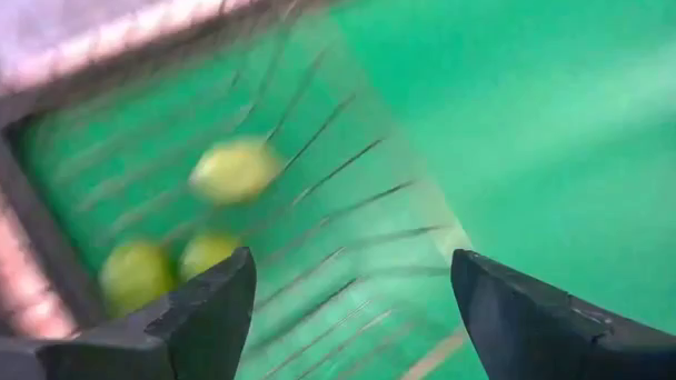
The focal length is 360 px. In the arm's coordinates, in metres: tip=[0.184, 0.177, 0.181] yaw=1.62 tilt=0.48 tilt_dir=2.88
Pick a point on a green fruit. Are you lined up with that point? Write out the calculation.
Green fruit: pixel (136, 275)
Going straight down, the gripper lands at: (300, 248)
Offset right in the image ≈ -0.114 m
Offset up in the image ≈ -0.016 m
Image right, in the arm's axes = (cos(yaw), sin(yaw)) = (cos(1.62), sin(1.62)) = (-0.049, 0.999)
Image up, in the arm's axes = (-sin(yaw), cos(yaw)) = (-0.999, -0.049)
Move = offset right * image right + offset up * image up = -0.114 * (-0.049, 0.999) + (-0.016) * (-0.999, -0.049) = (0.022, -0.113) m
New position = tip + move = (0.184, 0.177) + (0.022, -0.113) = (0.206, 0.064) m
Length of the move = sqrt(0.022^2 + (-0.113)^2) = 0.115 m
Lined up (within 0.02 m)? 0.115 >= 0.02, so no
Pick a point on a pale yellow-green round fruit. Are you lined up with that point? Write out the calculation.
Pale yellow-green round fruit: pixel (210, 248)
Going straight down, the gripper lands at: (300, 248)
Offset right in the image ≈ -0.066 m
Offset up in the image ≈ 0.001 m
Image right, in the arm's axes = (cos(yaw), sin(yaw)) = (cos(1.62), sin(1.62)) = (-0.049, 0.999)
Image up, in the arm's axes = (-sin(yaw), cos(yaw)) = (-0.999, -0.049)
Move = offset right * image right + offset up * image up = -0.066 * (-0.049, 0.999) + 0.001 * (-0.999, -0.049) = (0.002, -0.066) m
New position = tip + move = (0.184, 0.177) + (0.002, -0.066) = (0.186, 0.111) m
Length of the move = sqrt(0.002^2 + (-0.066)^2) = 0.066 m
Lined up (within 0.02 m)? 0.066 >= 0.02, so no
